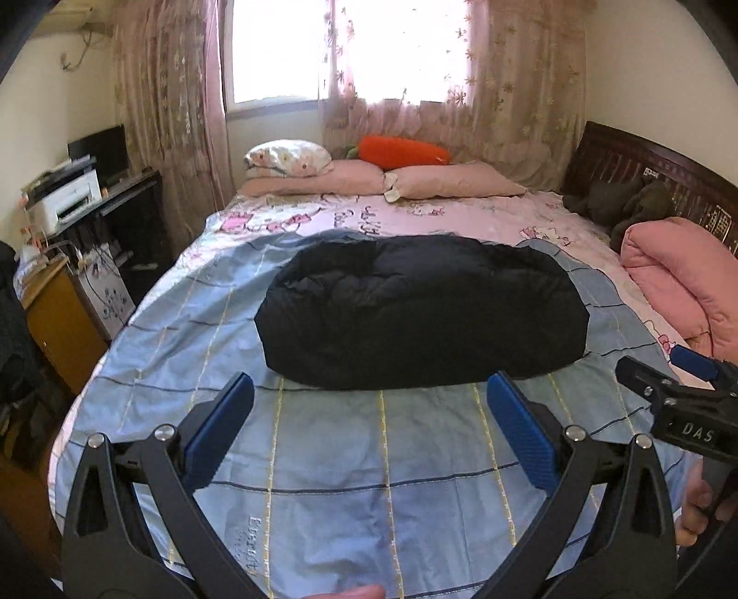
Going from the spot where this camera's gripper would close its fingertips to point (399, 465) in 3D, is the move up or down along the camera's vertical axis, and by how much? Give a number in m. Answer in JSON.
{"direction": "down", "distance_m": 0.197}

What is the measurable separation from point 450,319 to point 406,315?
2.65 inches

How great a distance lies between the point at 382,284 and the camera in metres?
0.452

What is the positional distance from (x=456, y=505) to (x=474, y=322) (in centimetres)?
27.0

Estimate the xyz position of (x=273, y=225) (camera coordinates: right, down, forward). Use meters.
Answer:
(-0.328, -0.233, 0.920)

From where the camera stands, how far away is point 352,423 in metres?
0.382

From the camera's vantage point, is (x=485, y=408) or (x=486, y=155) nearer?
(x=485, y=408)

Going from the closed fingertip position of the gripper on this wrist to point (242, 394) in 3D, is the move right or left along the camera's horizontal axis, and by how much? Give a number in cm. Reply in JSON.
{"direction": "left", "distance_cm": 5.2}

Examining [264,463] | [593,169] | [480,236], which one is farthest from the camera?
[593,169]

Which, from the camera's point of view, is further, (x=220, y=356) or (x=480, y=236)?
(x=480, y=236)

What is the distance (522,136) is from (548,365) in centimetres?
151.7

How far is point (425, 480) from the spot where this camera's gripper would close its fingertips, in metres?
0.288

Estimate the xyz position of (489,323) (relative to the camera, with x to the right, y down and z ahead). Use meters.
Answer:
(0.187, 0.047, 0.412)

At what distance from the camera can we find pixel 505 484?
0.945 ft

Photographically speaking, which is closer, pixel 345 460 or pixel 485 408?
pixel 345 460

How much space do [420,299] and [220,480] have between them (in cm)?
39.7

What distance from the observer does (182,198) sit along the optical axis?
139.5 centimetres

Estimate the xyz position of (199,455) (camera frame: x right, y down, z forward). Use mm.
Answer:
(-52, 50, 65)

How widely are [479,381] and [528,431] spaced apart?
1.290 ft

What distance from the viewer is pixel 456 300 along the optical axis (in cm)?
41.9

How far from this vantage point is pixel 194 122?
3.713ft

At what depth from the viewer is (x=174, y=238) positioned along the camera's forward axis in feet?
5.098

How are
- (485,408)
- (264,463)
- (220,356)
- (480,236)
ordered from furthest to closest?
(480,236) → (220,356) → (485,408) → (264,463)

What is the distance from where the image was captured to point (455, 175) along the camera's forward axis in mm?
1191

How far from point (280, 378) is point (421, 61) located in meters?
1.575

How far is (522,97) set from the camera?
1.182 meters

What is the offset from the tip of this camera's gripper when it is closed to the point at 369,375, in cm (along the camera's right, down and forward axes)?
(0.1, 9.0, 28.4)
